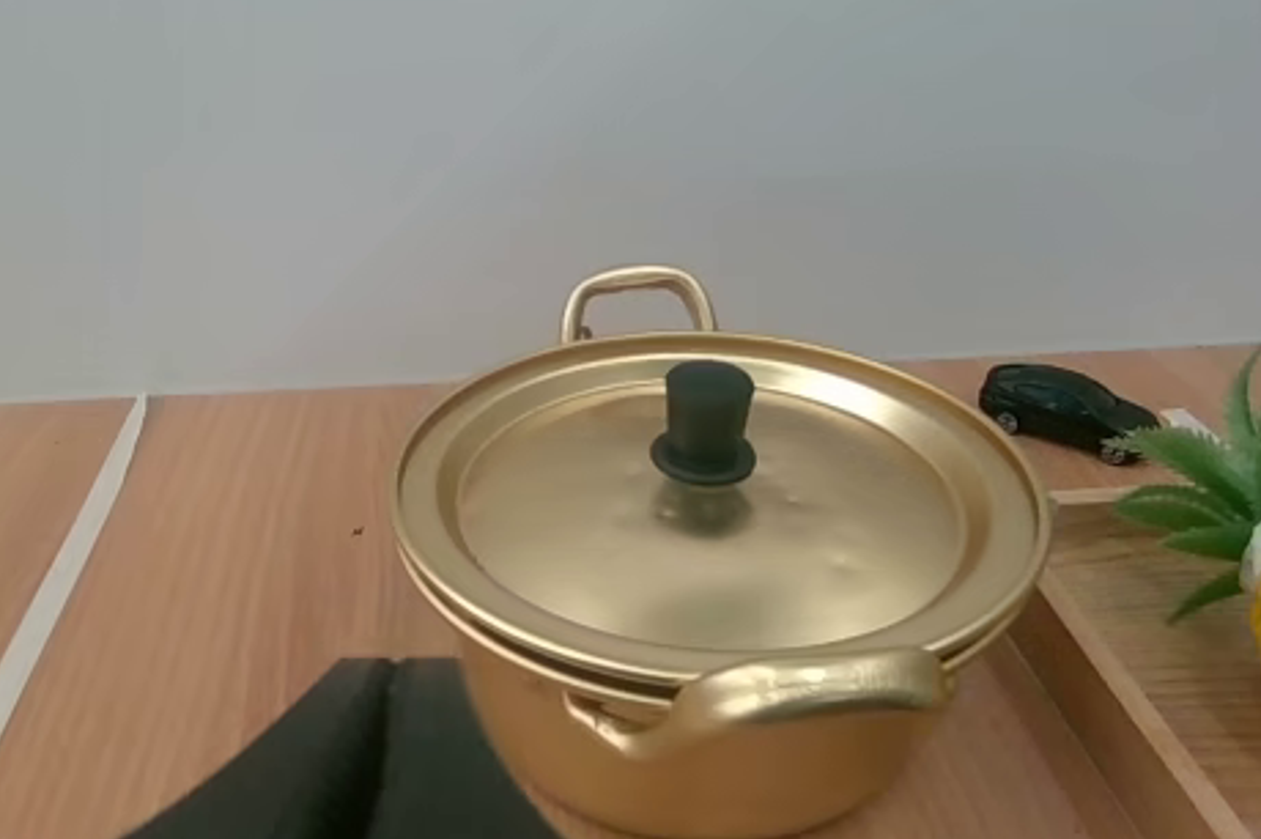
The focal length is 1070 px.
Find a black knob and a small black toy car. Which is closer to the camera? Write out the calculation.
Black knob: pixel (703, 451), depth ≈ 27.7 cm
Small black toy car: pixel (1056, 404), depth ≈ 42.7 cm
Compare the depths: 27.7 < 42.7
Closer to the camera: black knob
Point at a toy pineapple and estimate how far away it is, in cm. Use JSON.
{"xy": [1251, 508], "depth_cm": 30.3}
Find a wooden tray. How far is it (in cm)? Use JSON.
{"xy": [1256, 834], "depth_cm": 25.8}
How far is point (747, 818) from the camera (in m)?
0.256
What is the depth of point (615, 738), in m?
0.232
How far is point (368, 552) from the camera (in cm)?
38.8
